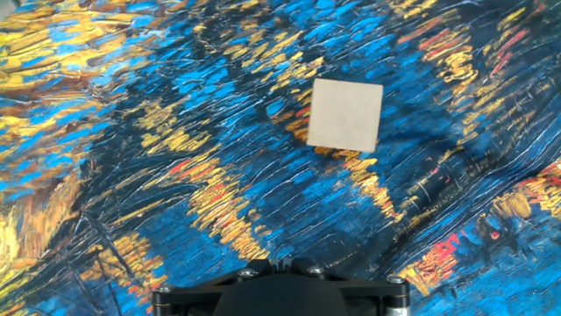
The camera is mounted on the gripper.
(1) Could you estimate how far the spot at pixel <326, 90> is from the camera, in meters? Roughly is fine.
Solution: 0.34
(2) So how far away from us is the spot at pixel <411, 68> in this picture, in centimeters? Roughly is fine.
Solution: 39
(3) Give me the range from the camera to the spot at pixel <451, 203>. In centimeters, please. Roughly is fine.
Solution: 40
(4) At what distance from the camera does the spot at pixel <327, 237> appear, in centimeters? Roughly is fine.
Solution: 41
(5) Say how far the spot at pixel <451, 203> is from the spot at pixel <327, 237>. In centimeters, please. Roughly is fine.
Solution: 13
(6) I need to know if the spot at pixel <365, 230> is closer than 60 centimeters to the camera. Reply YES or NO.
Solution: YES
